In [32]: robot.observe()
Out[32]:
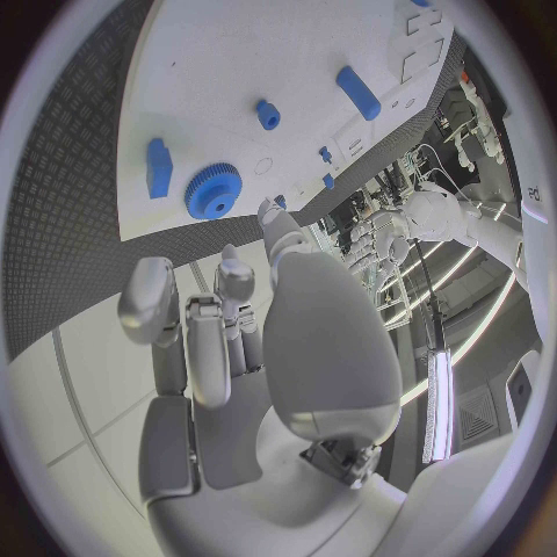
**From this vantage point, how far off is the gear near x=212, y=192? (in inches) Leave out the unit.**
5.1

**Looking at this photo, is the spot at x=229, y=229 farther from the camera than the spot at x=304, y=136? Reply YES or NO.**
YES

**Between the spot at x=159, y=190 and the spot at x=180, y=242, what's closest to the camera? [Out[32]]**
spot at x=159, y=190

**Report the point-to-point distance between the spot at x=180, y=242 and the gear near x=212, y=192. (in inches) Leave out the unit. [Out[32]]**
4.6

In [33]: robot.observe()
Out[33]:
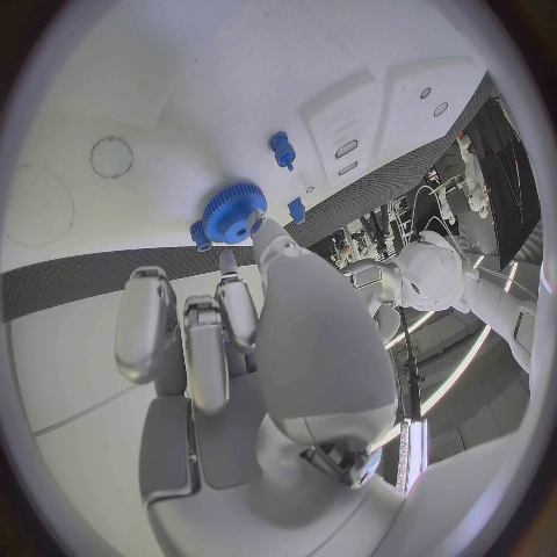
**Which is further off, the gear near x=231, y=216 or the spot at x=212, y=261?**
spot at x=212, y=261

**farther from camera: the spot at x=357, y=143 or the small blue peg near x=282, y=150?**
spot at x=357, y=143

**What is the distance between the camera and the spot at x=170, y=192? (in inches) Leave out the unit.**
3.6

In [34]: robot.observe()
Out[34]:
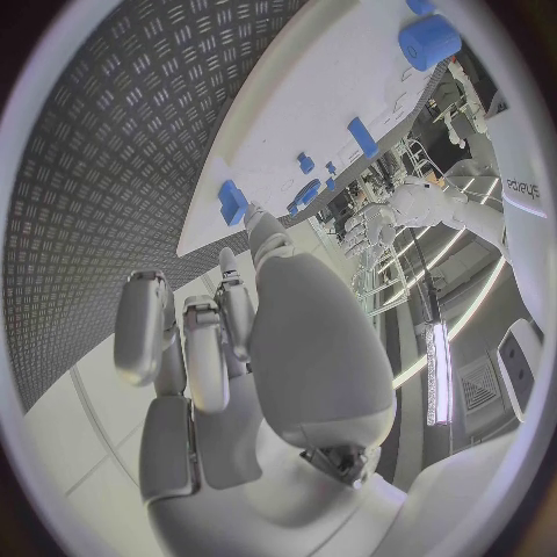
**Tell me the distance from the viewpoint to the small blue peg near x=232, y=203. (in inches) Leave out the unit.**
4.6

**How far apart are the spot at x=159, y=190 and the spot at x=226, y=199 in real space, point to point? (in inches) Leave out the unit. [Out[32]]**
2.9

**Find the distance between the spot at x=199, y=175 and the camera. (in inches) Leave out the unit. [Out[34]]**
3.9

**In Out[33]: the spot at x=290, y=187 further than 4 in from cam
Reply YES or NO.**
YES

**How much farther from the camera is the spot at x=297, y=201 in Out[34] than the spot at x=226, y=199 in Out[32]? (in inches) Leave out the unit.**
5.9

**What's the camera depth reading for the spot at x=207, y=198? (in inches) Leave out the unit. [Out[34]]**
4.7

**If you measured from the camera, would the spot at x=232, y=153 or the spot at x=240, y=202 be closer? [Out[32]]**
spot at x=232, y=153

